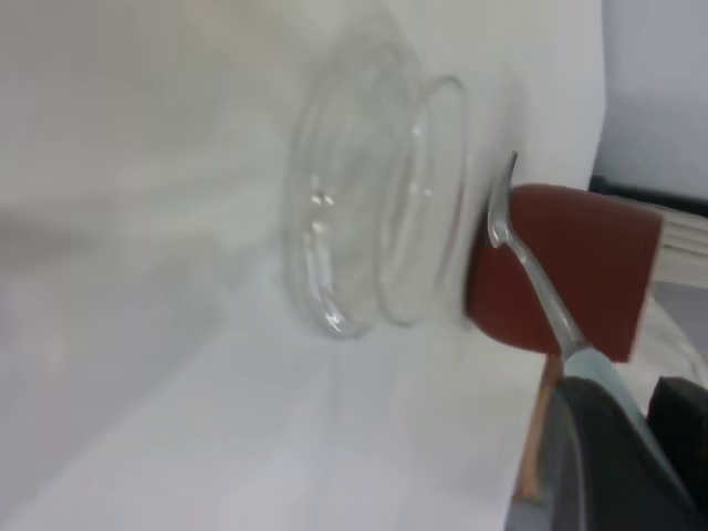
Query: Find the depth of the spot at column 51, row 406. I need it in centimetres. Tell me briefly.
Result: The spot at column 51, row 406 appears at a camera distance of 11.8 cm.
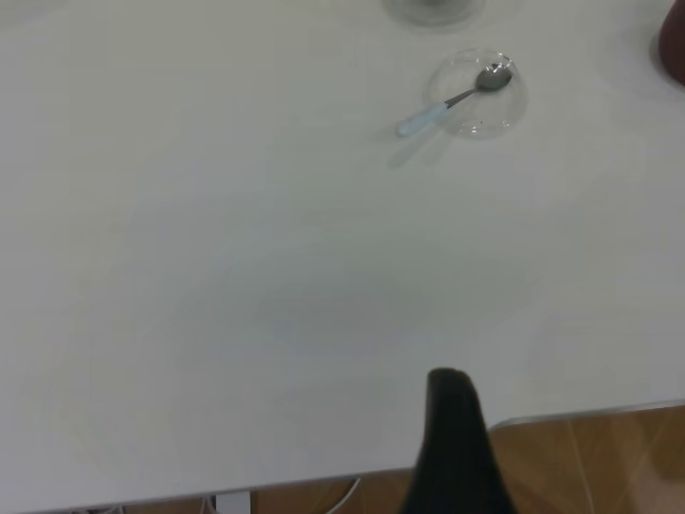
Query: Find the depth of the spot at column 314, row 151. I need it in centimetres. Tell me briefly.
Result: The spot at column 314, row 151 appears at a camera distance of 55.8 cm.
